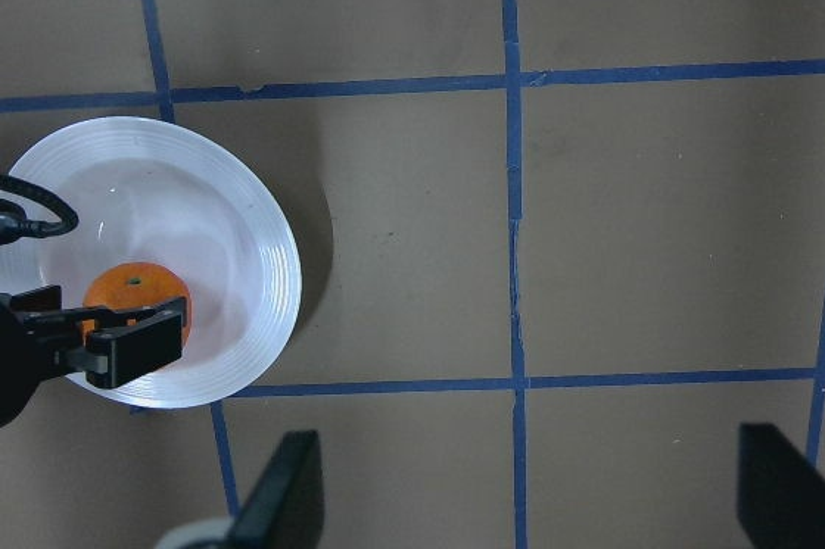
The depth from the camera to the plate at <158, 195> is 489 millimetres.
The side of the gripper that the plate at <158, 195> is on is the left.
